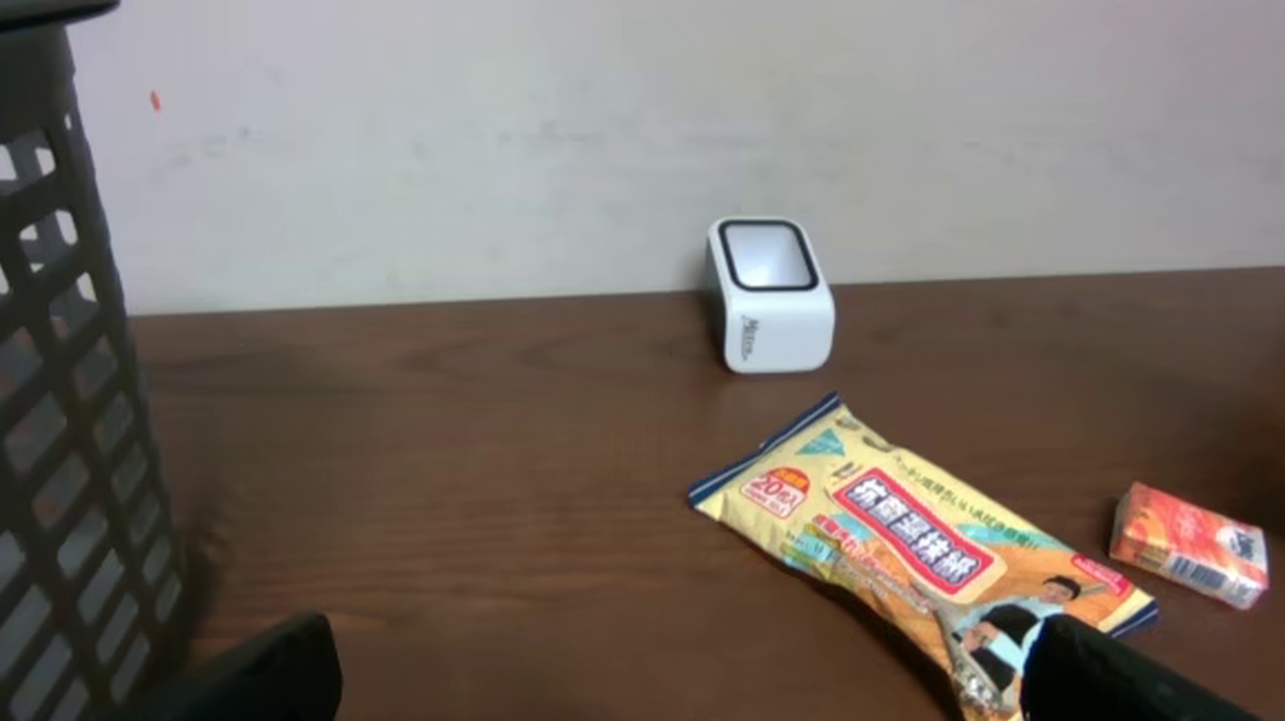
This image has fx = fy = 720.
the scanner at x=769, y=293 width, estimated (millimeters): 86
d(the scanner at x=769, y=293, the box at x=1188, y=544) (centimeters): 31
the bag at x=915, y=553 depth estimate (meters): 0.38
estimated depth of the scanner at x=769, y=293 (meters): 0.54
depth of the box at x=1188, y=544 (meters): 0.41
